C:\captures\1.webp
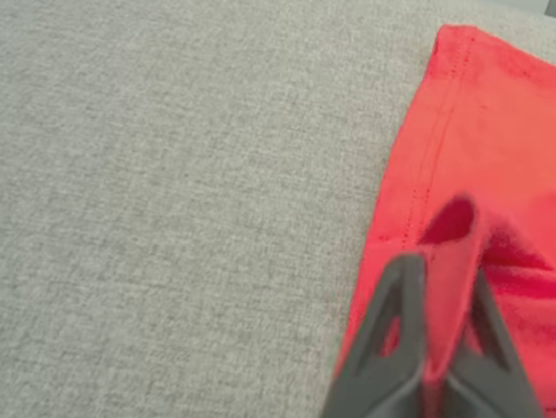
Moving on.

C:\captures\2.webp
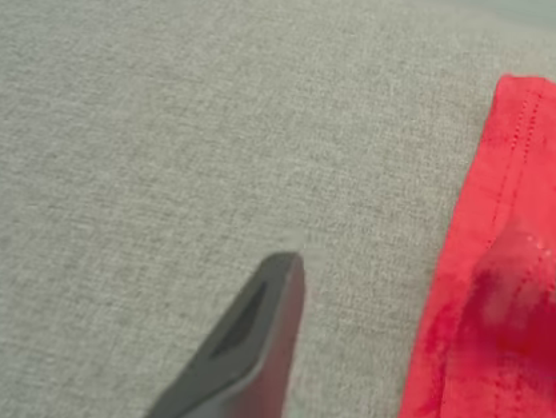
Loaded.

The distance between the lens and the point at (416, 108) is 0.240 metres.
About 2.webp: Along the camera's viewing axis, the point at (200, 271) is 0.178 metres out.
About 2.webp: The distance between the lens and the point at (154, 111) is 0.231 metres.
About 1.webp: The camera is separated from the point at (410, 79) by 0.286 metres.
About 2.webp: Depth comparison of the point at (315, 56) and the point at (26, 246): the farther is the point at (315, 56).
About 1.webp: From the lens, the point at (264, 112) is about 0.254 metres away.
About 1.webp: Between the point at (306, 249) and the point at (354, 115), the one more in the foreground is the point at (306, 249).
